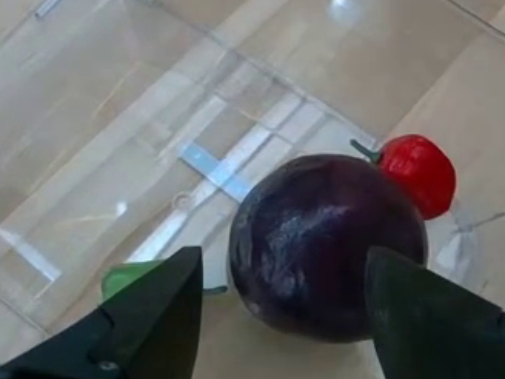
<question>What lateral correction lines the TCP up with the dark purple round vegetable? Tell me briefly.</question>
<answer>Approximately 1.5 centimetres right.</answer>
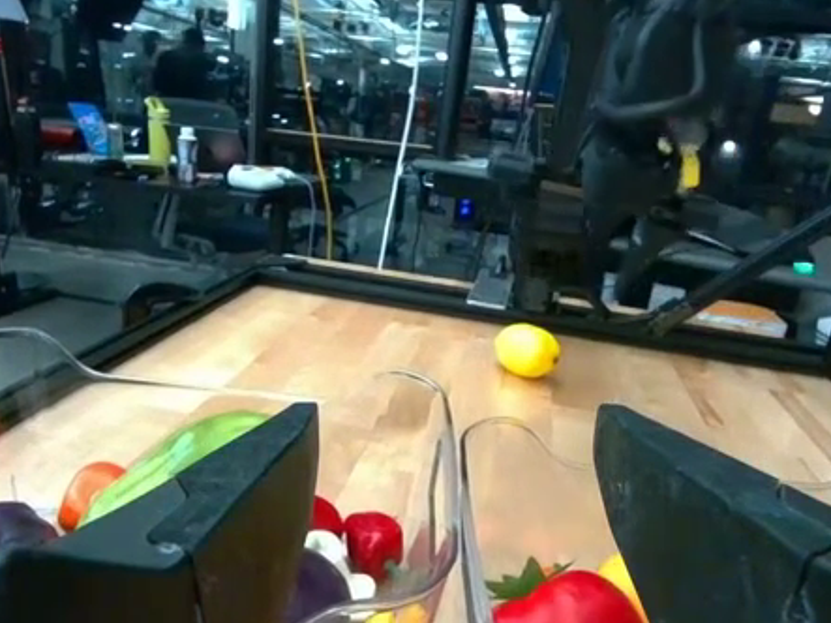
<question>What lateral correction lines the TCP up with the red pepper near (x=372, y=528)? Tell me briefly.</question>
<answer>Approximately 3.0 centimetres left.</answer>
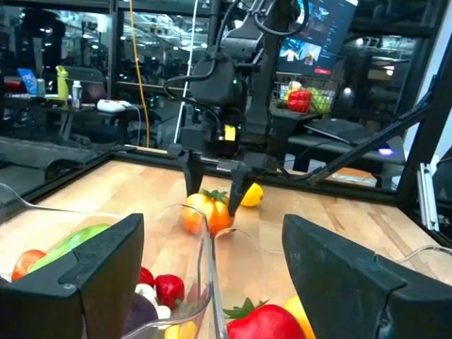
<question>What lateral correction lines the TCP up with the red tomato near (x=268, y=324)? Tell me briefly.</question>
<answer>Approximately 5.0 centimetres right.</answer>
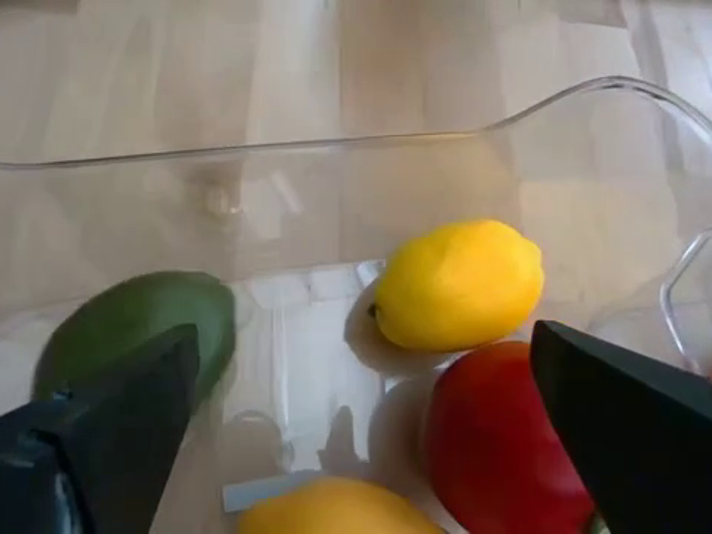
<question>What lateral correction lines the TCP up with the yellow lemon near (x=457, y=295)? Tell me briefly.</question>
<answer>Approximately 4.0 centimetres right.</answer>
